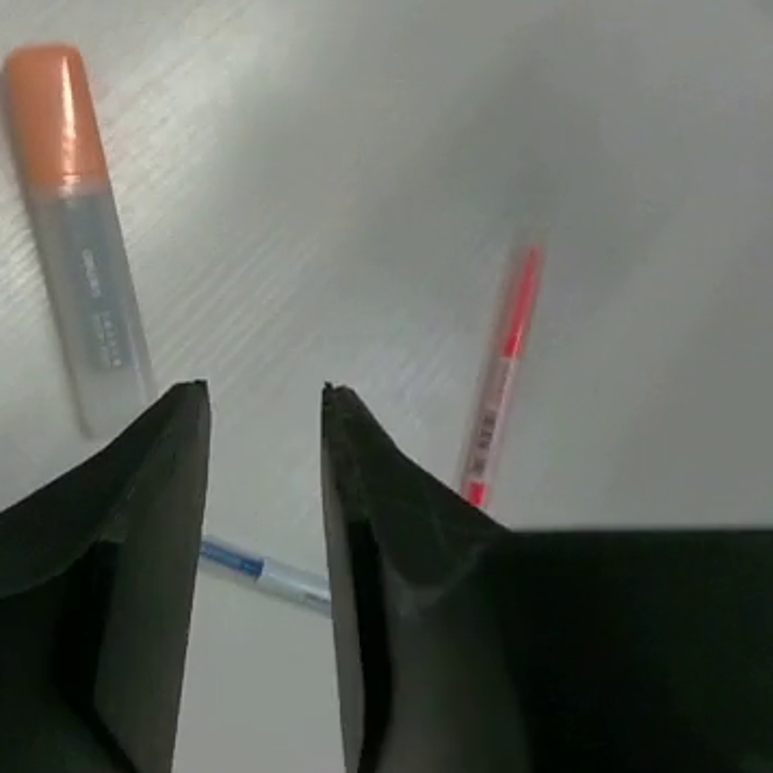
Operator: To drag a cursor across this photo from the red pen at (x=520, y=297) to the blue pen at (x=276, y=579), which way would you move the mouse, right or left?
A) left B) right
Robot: A
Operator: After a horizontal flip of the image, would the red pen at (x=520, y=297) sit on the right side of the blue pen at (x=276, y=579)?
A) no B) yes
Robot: A
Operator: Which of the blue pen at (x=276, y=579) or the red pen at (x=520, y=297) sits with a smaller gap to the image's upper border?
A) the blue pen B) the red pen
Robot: B
